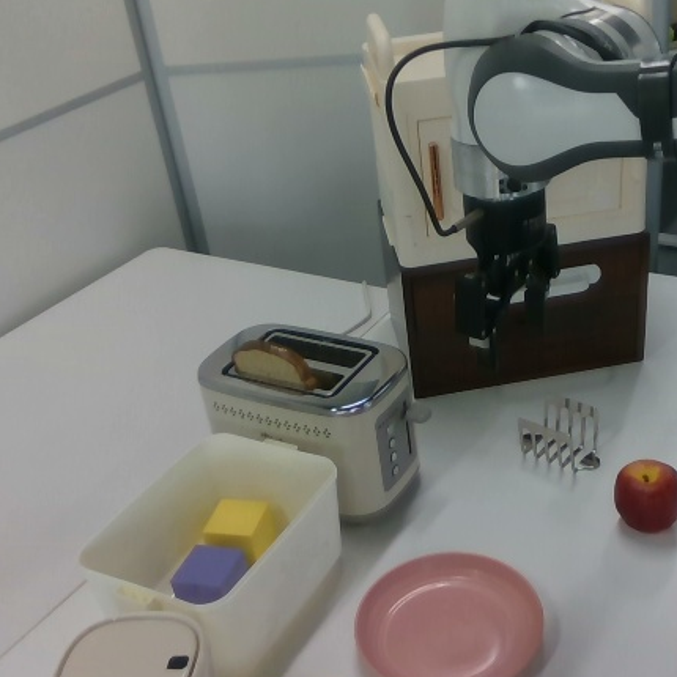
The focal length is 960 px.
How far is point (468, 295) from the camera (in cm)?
86.1
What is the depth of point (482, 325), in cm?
87.3
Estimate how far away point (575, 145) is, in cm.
66.9
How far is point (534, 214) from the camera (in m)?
0.85
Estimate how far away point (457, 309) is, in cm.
87.4
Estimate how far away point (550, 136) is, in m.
0.67
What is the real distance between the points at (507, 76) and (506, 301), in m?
0.26
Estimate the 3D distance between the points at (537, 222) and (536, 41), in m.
0.21
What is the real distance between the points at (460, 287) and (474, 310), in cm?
2.5
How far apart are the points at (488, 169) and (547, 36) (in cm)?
14.9
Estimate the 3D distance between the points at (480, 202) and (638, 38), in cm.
20.1
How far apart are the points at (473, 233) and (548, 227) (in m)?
0.10
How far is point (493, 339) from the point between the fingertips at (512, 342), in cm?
5.8
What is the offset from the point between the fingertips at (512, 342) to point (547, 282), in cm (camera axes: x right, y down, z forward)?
3.4, -5.9, 0.0
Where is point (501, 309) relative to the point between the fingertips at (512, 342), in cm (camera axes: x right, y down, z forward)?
-1.6, -2.9, -6.6
